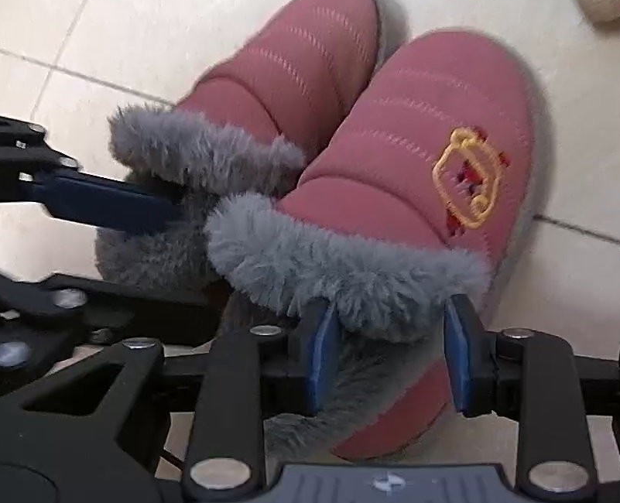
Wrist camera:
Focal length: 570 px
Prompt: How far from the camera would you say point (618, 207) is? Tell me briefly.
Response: 228 mm from the camera.

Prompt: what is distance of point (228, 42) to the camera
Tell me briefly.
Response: The camera is 372 mm from point (228, 42).

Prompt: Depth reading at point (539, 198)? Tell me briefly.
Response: Estimated at 248 mm.

